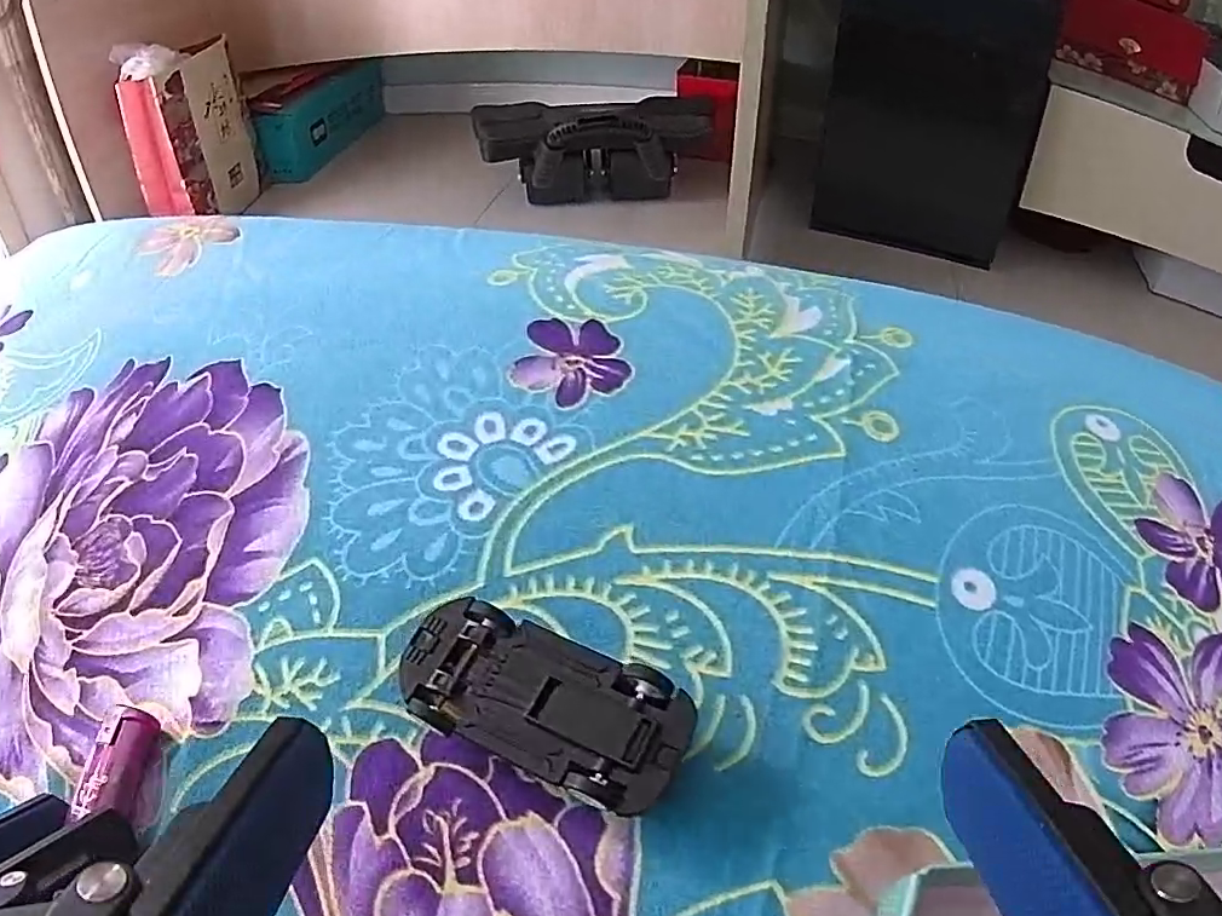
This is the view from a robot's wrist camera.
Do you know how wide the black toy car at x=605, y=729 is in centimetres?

3.3 cm.

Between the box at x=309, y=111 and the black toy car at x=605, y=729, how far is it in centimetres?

152.0 cm.

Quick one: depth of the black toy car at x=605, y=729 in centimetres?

16.2 cm.

